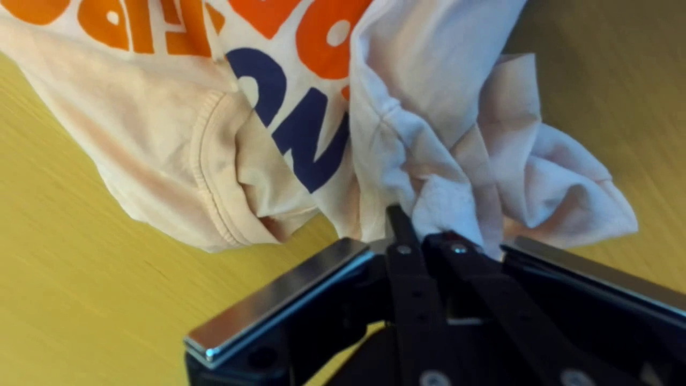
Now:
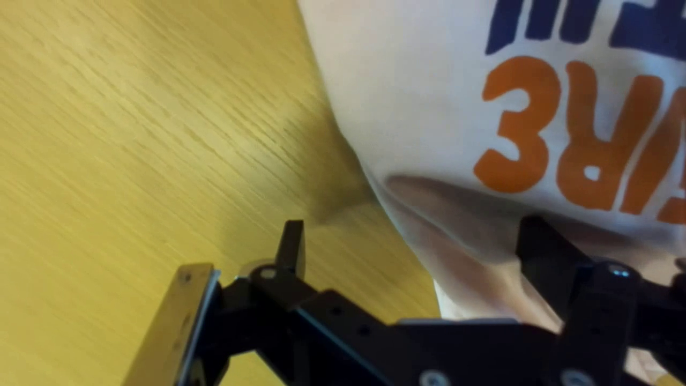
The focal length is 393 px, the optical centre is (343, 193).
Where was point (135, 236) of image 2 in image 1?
out of view
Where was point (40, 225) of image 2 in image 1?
out of view
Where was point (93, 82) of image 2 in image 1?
out of view
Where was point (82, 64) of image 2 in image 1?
out of view
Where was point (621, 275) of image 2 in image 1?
on the gripper
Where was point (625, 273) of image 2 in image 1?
on the gripper
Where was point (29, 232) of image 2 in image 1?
out of view
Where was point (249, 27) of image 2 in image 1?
out of view
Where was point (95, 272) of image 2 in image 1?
out of view
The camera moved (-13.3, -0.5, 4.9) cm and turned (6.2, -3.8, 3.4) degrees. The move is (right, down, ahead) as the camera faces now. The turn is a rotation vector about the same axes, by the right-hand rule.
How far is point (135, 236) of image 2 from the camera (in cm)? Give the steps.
Match in image 1: out of view, so can't triangulate
Depth by eye ≈ 19.9 cm
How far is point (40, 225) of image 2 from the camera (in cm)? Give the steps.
Match in image 1: out of view, so can't triangulate
Depth by eye ≈ 20.5 cm
